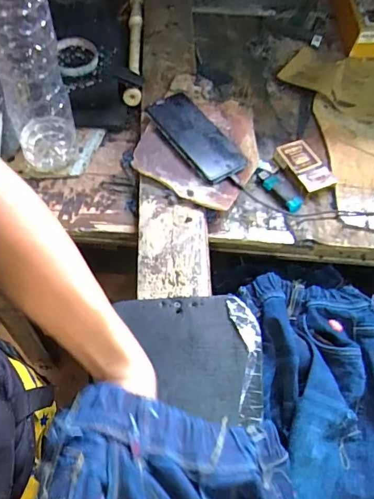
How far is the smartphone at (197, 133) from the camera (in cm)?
61.9
